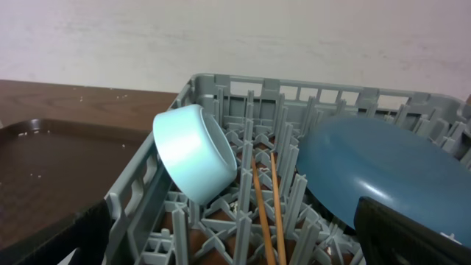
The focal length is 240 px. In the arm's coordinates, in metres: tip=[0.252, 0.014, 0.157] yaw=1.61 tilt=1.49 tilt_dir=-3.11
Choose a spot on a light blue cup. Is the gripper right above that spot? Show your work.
Light blue cup: pixel (193, 147)
Where the gripper would land: below the picture
Offset right in the picture ~ -0.037 m
Offset up in the picture ~ 0.128 m
Picture right, in the arm's axes = (cos(yaw), sin(yaw)) = (cos(1.61), sin(1.61)) = (-0.039, 0.999)
Picture up, in the arm's axes = (-sin(yaw), cos(yaw)) = (-0.999, -0.039)
Move = offset right * picture right + offset up * picture up = -0.037 * (-0.039, 0.999) + 0.128 * (-0.999, -0.039) = (-0.126, -0.042) m
Goal = tip + move = (0.252, 0.014) + (-0.126, -0.042) = (0.126, -0.028) m
Distance to move = sqrt((-0.126)**2 + (-0.042)**2) = 0.133 m
Lined up (within 0.02 m)? 0.133 >= 0.02, so no
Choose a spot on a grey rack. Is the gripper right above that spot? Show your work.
Grey rack: pixel (260, 110)
Where the gripper would land: below the picture
Offset right in the picture ~ 0.058 m
Offset up in the picture ~ 0.374 m
Picture right, in the arm's axes = (cos(yaw), sin(yaw)) = (cos(1.61), sin(1.61)) = (-0.039, 0.999)
Picture up, in the arm's axes = (-sin(yaw), cos(yaw)) = (-0.999, -0.039)
Move = offset right * picture right + offset up * picture up = 0.058 * (-0.039, 0.999) + 0.374 * (-0.999, -0.039) = (-0.376, 0.043) m
Goal = tip + move = (0.252, 0.014) + (-0.376, 0.043) = (-0.124, 0.057) m
Distance to move = sqrt((-0.376)**2 + 0.043**2) = 0.378 m
Lined up (within 0.02 m)? 0.378 >= 0.02, so no
